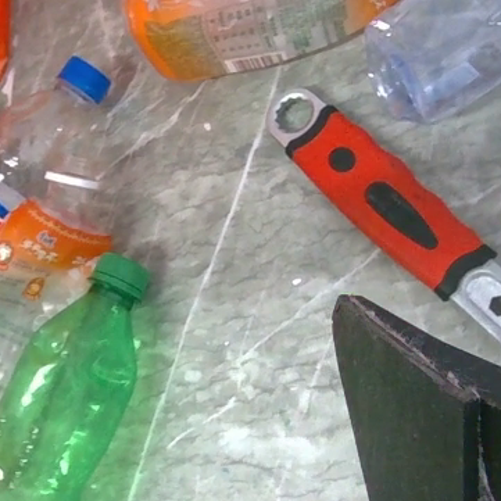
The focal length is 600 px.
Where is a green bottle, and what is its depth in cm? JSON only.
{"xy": [71, 382], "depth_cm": 29.1}
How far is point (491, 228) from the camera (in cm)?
26.5
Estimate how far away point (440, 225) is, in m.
0.261
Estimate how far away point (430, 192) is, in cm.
28.2
